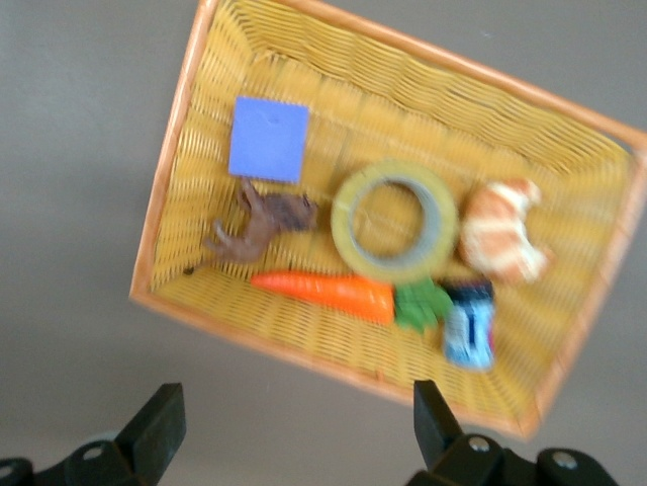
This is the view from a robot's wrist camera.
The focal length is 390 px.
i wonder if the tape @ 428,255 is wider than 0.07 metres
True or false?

True.

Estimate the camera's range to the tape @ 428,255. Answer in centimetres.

35.7 centimetres.

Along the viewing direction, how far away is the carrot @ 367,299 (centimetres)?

36.7 centimetres.

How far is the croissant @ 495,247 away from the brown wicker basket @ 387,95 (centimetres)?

17.1 centimetres.

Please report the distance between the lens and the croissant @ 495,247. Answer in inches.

13.8 inches.

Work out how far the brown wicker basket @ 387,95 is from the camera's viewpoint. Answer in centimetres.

36.4 centimetres.

